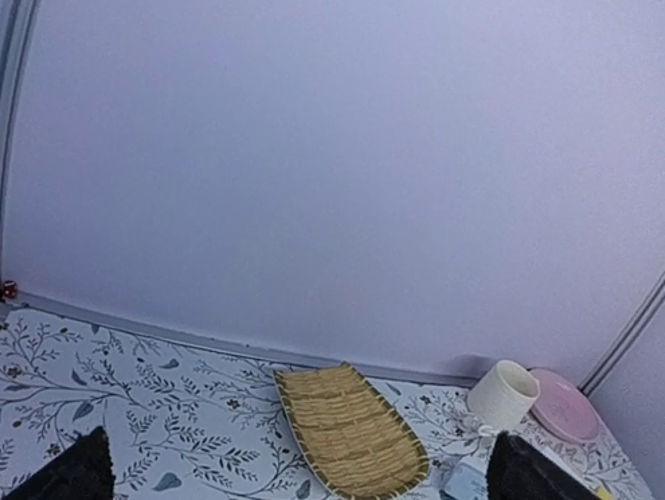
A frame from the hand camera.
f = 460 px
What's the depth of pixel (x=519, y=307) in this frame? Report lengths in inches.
29.4 inches

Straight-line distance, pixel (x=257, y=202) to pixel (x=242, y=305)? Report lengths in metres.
0.153 metres

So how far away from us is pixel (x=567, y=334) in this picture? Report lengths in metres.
0.833 metres

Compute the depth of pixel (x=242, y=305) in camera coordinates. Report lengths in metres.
0.606 metres

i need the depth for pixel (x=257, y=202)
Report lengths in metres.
0.535 metres

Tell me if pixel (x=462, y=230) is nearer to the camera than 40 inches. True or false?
true

